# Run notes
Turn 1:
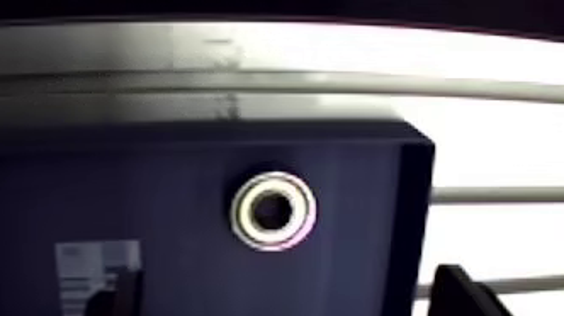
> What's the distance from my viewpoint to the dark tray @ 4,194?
I'd estimate 0.250 m.
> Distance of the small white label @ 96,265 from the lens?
Roughly 0.267 m from the viewpoint.
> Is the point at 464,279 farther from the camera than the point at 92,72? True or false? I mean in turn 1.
false
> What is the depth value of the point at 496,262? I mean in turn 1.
I'd estimate 0.312 m.
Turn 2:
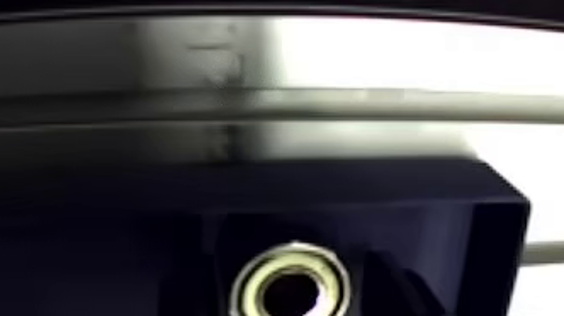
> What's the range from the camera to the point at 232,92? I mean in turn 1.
Somewhere near 0.262 m.
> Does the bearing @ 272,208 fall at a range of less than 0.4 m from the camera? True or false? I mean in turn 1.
true
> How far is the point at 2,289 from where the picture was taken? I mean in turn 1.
About 0.263 m from the camera.
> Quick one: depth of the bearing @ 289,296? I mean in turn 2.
Approximately 0.180 m.
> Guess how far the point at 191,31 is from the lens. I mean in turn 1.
It's 0.251 m away.
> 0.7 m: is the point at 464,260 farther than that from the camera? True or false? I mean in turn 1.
false
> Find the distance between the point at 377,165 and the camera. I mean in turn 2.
The depth is 0.180 m.
